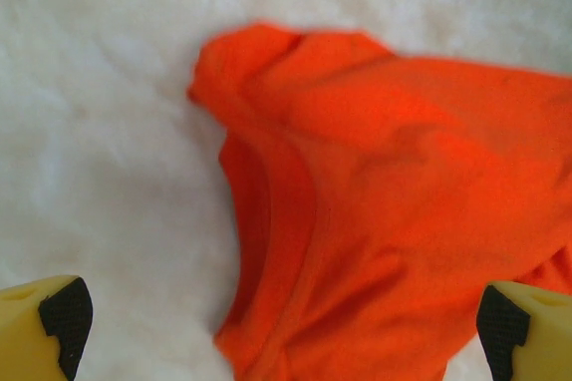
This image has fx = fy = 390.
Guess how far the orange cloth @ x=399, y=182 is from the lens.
around 9 inches
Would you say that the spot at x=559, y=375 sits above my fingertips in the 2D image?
no
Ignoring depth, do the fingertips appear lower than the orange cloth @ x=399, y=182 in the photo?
yes
